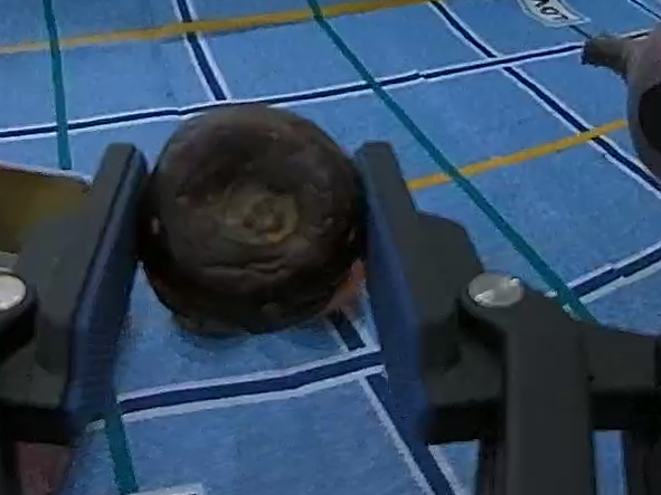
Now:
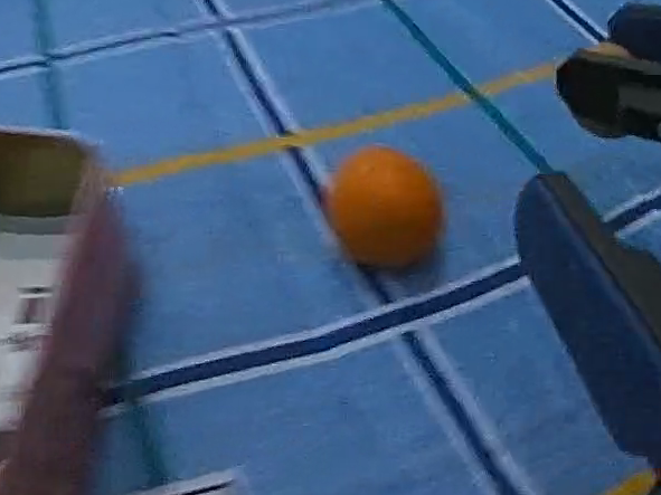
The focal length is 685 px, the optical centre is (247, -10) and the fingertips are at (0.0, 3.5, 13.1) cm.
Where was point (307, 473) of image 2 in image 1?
[269, 493]
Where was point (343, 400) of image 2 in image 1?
[309, 431]
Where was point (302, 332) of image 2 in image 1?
[275, 370]
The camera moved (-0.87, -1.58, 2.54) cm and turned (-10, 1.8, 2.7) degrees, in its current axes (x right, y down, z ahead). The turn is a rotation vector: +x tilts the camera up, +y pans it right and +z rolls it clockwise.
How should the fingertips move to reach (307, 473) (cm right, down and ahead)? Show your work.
In image 1: (269, 493)
Lens distortion: large, but it mostly cancels out here
Without the rotation = (269, 493) rotated by (10, -1.8, -2.7) degrees = (265, 327)
Disparity in y = 327 − 473 = -146 px
Pixels from centre = 327 − (-10) = 337 px
Depth = (focal length × move down − pixels from centre × move ahead) ÷ disparity = (685 × (-1.58) − 337 × 2.54) ÷ (-146) = (-1082.3 − 855.98) ÷ (-146) = -1938.28 ÷ (-146) = 13.3 cm
Right of the camera ≈ 1.4 cm
Down from the camera ≈ 11.5 cm
Offset = (right, down, depth) − fingertips = (1.4, 11.5, 13.3) − (0.0, 3.5, 13.1) = (1.4, 8.0, 0.2) cm
Is that point where the fingertips would close? no
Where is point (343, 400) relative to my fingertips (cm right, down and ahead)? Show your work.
In image 1: (309, 431)
Lens distortion: too large to triangulate
Depth ≈ 15.6 cm
Right of the camera ≈ 2.5 cm
Down from the camera ≈ 10.8 cm
Offset = (right, down, depth) − fingertips = (2.5, 10.8, 15.6) − (0.0, 3.5, 13.1) = (2.5, 7.3, 2.5) cm
Is that point where the fingertips would close? no
